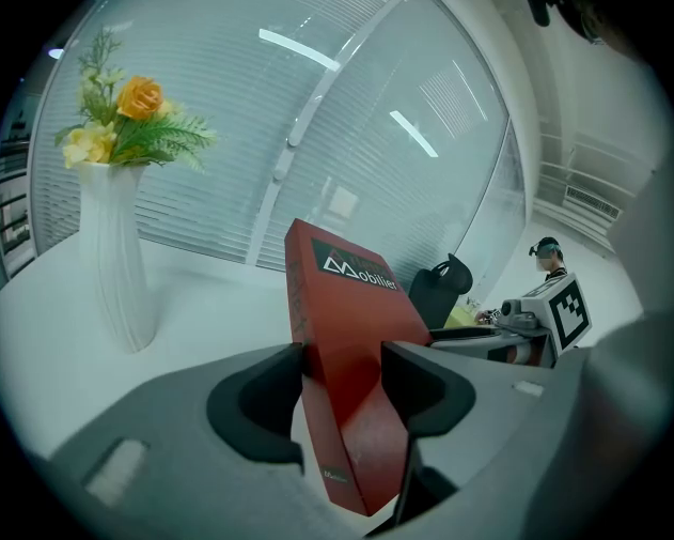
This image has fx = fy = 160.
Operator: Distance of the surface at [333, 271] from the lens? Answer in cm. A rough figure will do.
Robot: 13 cm
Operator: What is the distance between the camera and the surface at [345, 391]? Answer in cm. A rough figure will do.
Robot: 8 cm
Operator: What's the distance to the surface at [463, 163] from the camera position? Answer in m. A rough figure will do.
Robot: 0.60 m
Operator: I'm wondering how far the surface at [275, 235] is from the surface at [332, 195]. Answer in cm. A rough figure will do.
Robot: 22 cm
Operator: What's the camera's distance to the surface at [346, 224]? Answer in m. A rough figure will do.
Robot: 0.56 m
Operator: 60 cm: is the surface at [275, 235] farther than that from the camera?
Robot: nope
